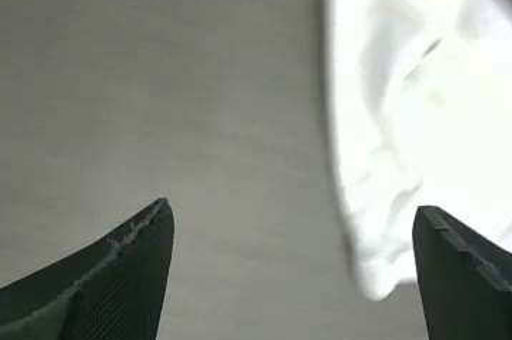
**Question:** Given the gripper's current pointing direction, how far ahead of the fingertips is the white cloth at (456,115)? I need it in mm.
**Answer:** I'd say 197 millimeters.

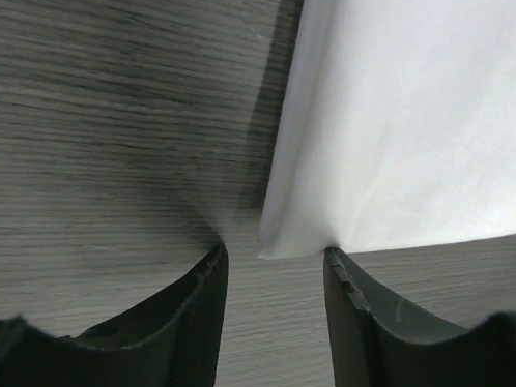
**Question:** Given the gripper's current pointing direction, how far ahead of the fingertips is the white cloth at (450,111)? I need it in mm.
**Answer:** I'd say 31 millimeters.

